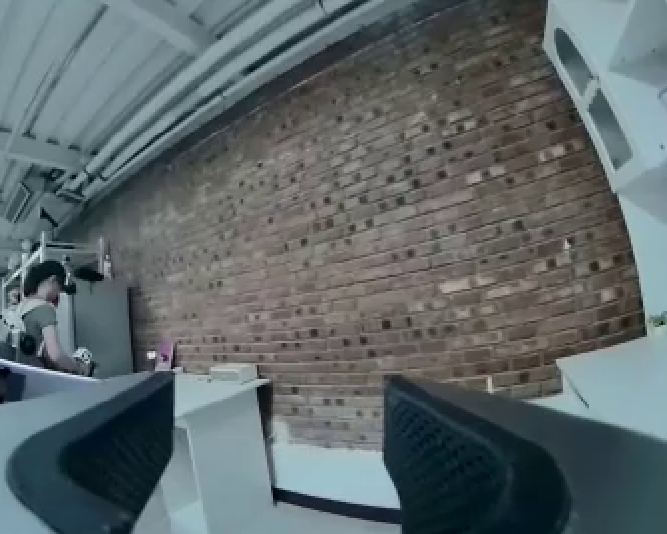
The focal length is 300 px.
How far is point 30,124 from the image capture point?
1.654 meters

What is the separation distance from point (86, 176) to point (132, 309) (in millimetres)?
1328

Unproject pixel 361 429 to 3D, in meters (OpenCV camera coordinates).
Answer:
(0.156, 0.793, 1.434)

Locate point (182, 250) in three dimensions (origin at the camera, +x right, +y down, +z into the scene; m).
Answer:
(-1.098, -0.109, 2.013)

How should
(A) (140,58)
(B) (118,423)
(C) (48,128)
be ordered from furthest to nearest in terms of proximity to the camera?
1. (C) (48,128)
2. (A) (140,58)
3. (B) (118,423)

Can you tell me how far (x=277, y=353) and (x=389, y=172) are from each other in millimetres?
1118

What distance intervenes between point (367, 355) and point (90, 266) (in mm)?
2601

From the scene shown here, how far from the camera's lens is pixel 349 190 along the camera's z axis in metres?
1.496

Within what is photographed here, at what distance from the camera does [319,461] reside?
148.9 centimetres

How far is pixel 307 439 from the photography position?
5.078 feet

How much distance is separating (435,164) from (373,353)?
0.909 meters

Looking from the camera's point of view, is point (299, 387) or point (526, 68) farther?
point (299, 387)

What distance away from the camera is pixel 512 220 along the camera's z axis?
1.198m

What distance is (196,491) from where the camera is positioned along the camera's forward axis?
3.593ft

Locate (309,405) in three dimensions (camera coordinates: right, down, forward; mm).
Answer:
(-107, 735, 1554)

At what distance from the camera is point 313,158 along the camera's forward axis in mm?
1582

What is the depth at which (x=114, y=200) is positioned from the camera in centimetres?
252.0

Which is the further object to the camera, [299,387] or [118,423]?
[299,387]

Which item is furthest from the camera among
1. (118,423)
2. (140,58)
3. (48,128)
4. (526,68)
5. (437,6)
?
(48,128)

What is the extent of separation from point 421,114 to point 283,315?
1247mm

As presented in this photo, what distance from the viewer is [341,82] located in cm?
151.2

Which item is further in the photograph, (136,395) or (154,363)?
(154,363)

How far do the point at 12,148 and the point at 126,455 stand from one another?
3396 millimetres
